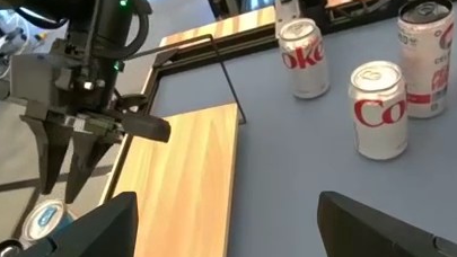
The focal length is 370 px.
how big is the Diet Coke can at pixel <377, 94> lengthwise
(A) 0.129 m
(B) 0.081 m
A
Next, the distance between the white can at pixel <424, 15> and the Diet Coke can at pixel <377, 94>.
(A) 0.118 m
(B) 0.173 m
A
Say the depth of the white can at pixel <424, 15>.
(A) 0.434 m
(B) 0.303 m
A
